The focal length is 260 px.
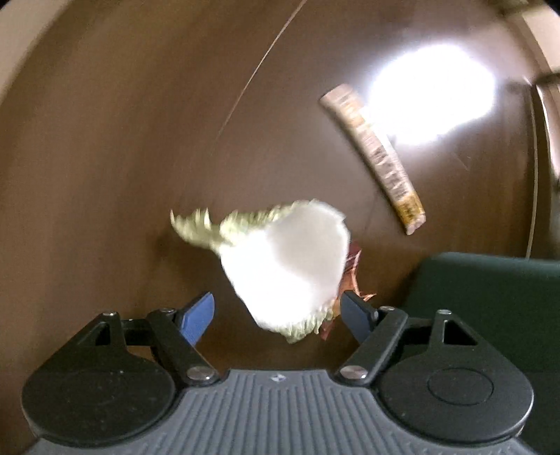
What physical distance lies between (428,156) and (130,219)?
0.896 feet

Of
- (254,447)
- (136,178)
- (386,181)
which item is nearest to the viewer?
(254,447)

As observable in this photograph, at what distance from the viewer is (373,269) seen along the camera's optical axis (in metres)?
0.223

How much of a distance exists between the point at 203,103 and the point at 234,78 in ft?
0.097

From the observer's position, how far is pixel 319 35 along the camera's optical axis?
0.595 ft

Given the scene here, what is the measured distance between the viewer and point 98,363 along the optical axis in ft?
0.171

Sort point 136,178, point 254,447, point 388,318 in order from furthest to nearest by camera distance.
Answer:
point 136,178 > point 388,318 > point 254,447

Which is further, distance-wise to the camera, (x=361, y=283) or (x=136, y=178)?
(x=361, y=283)

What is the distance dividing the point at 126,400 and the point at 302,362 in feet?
0.634

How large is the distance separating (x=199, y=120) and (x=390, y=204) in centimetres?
17.2

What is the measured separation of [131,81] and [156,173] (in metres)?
0.072

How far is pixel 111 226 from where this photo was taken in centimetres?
15.0

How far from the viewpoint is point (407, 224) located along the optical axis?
0.225 m

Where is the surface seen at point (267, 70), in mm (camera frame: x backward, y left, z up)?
(-172, 11, 121)

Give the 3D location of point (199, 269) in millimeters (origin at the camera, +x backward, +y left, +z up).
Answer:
(-174, 57, -26)

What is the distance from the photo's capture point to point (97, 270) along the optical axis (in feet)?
0.486

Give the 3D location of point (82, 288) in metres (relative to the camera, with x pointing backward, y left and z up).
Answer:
(-0.145, 0.143, -0.041)

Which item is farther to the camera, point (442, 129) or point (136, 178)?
point (442, 129)

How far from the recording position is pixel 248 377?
58mm

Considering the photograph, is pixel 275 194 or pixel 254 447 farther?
pixel 275 194

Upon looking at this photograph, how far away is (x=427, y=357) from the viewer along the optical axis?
0.060 meters

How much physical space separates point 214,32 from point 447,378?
0.236m

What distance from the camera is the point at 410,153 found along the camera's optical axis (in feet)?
0.741
